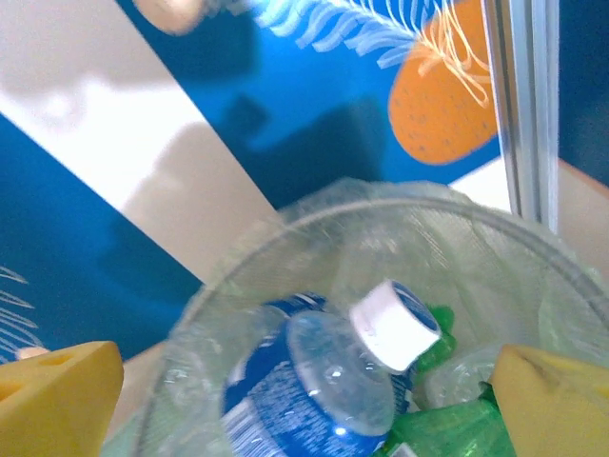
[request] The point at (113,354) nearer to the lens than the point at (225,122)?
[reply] yes
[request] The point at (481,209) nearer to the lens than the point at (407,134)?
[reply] yes
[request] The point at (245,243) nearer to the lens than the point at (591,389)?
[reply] no
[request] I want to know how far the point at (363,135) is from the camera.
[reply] 36.8 centimetres
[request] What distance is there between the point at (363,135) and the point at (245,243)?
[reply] 16.8 centimetres
